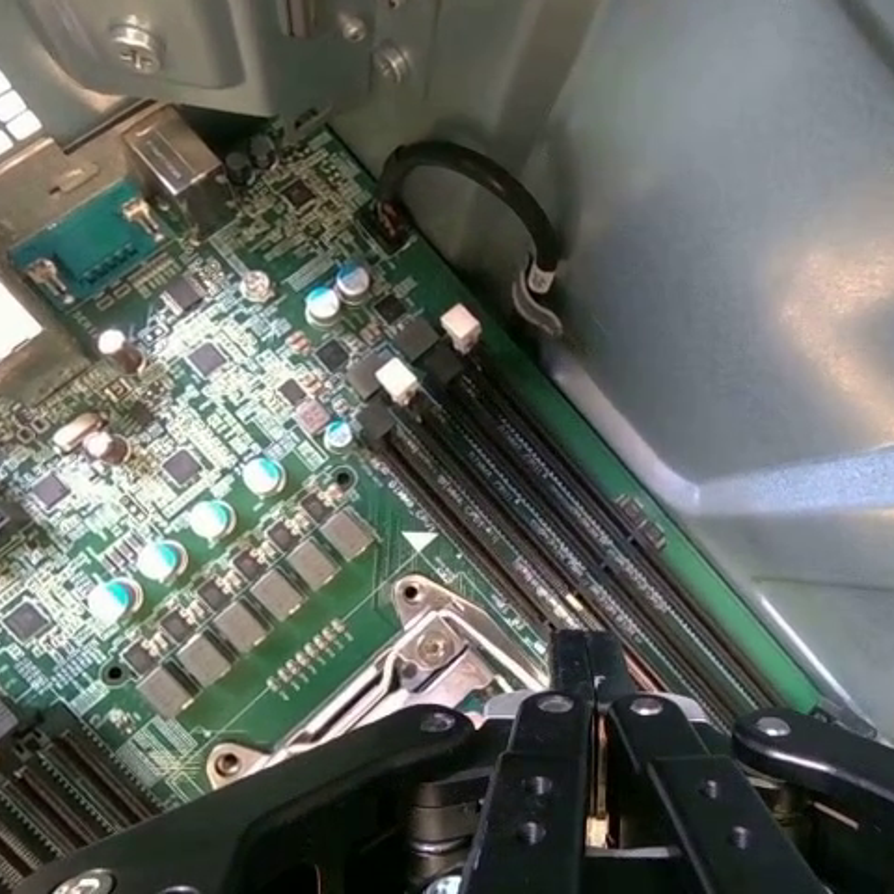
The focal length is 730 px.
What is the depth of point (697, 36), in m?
0.090
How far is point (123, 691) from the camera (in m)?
0.163
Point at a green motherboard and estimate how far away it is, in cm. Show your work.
Position in the image: (483, 494)
Edge pixels: (118, 766), (554, 389)
Size in the image = sqrt((554 - 118)**2 + (766 - 389)**2) = 576 px
Real size ~ 13.5 cm
Depth = focal length * real size / size in the image = 730 * 13.5 / 576 = 17.1 cm
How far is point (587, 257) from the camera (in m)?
0.149
